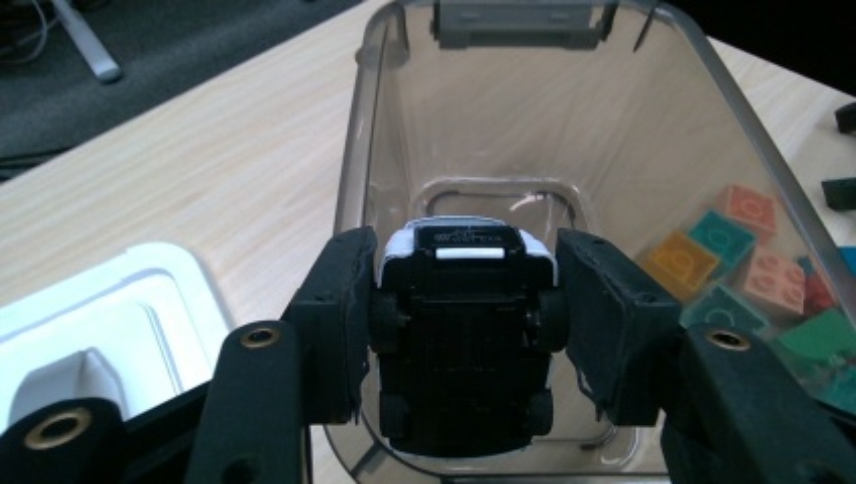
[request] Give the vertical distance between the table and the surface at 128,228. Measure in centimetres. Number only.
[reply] 0.0
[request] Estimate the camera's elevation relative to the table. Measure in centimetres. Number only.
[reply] 24.8
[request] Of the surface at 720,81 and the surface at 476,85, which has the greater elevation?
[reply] surface at 720,81
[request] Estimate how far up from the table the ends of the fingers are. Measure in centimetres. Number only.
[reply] 15.1
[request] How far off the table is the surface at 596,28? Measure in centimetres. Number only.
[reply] 11.5
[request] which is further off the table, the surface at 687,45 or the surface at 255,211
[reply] surface at 687,45
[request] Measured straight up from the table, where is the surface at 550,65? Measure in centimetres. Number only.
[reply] 9.3
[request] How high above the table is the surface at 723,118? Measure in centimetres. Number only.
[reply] 12.3
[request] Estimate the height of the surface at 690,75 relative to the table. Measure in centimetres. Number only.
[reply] 12.0
